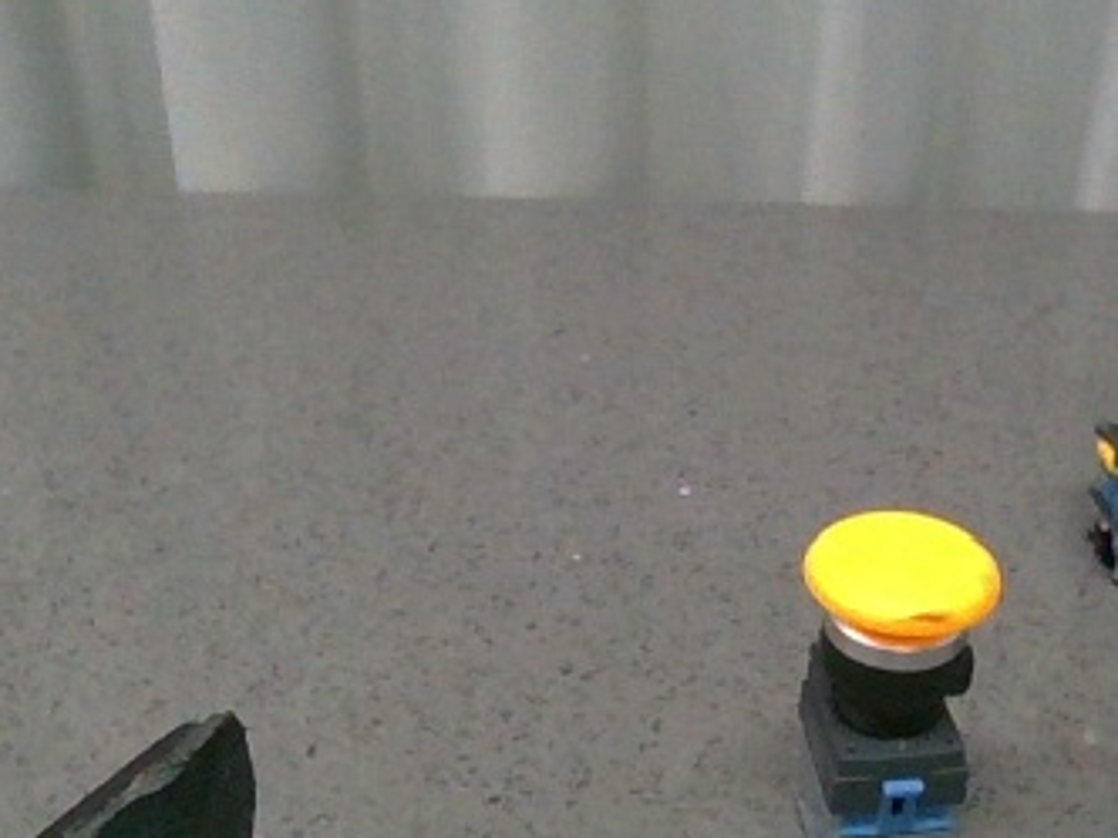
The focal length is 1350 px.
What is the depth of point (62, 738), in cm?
32.2
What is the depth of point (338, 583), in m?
0.38
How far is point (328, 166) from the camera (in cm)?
68.3
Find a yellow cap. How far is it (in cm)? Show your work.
Location: (904, 577)
Endpoints: (806, 578), (998, 578)
Apparent size = 998 − 806 = 192 px
Actual size ≈ 3.7 cm
Depth = focal length × actual size / apparent size = 1350 × 3.7 / 192 = 26.0 cm
